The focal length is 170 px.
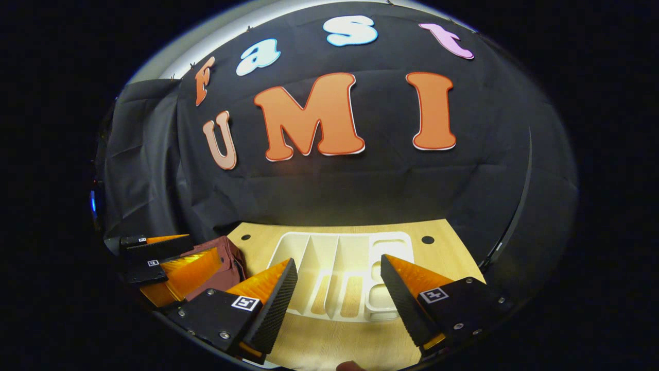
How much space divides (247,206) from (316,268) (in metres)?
0.50

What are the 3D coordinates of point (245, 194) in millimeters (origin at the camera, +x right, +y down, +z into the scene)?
(-409, 27, 717)

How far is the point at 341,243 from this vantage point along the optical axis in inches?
17.01

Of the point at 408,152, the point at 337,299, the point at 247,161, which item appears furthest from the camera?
the point at 247,161

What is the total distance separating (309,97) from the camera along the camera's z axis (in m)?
0.44

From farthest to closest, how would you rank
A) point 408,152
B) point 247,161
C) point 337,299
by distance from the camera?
point 247,161 → point 408,152 → point 337,299

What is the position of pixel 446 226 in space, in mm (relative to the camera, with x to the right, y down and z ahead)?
(522, 192, 594)

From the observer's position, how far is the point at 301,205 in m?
0.70

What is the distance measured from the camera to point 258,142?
1.862 feet

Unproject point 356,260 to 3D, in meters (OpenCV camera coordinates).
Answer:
(0.076, 0.243, 0.451)

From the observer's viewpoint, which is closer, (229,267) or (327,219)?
(229,267)

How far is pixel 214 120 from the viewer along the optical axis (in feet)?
1.79

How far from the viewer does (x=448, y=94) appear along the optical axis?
0.33 metres

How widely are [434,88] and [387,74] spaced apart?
15.5 cm

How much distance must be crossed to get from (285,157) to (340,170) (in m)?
0.20

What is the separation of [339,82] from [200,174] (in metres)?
0.89

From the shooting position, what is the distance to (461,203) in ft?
1.73

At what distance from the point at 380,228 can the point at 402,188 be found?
241mm

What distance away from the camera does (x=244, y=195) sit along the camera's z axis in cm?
71.8

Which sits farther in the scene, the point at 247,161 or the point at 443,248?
the point at 247,161

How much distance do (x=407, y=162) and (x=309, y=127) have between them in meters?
0.35

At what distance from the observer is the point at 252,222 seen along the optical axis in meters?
0.84

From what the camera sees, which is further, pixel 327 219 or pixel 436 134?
pixel 327 219
